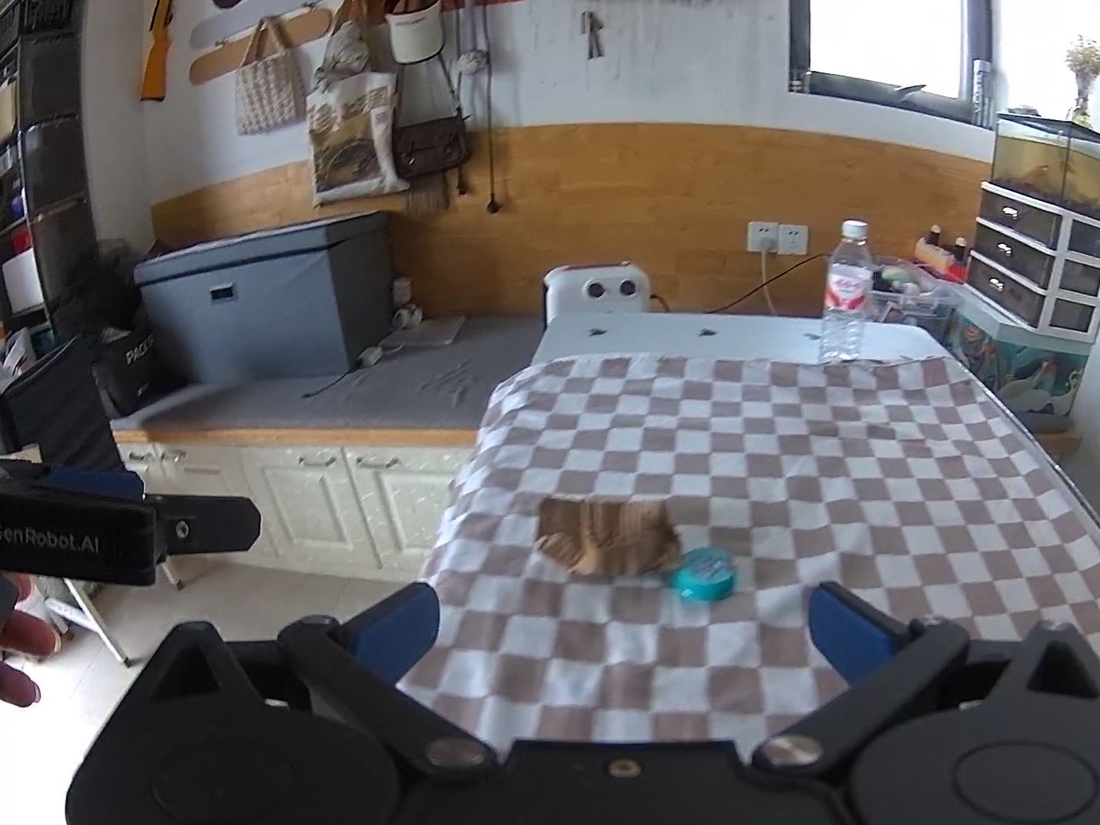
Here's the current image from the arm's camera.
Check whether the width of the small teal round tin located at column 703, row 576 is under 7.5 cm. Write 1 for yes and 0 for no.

1

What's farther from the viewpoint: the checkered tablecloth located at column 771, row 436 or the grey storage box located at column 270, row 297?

grey storage box

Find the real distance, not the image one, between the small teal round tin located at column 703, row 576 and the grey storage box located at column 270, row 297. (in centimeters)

129

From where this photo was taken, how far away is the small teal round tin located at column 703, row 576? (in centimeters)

43

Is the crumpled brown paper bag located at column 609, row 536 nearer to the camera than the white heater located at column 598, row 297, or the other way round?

crumpled brown paper bag

